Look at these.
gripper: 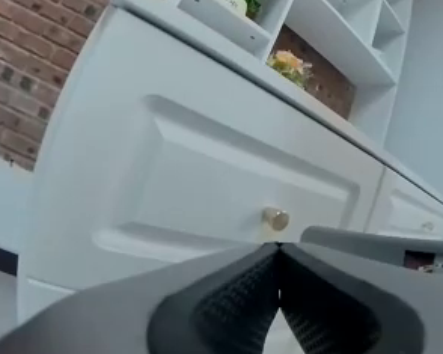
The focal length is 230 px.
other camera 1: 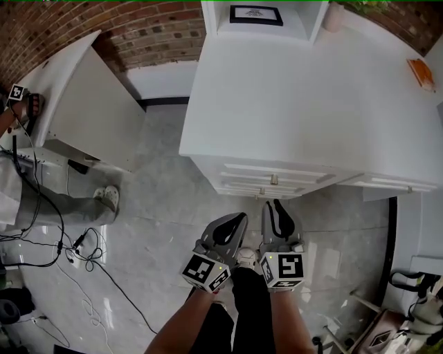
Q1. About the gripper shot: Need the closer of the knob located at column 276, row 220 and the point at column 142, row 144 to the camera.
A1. point at column 142, row 144

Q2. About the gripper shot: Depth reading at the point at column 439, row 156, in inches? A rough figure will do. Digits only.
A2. 33

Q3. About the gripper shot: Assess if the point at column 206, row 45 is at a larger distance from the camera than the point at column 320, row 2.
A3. No

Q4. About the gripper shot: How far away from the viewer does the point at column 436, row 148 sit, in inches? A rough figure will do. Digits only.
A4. 34

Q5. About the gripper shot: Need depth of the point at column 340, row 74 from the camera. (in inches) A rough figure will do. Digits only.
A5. 41

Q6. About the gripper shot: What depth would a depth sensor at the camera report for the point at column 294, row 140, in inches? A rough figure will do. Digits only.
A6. 8

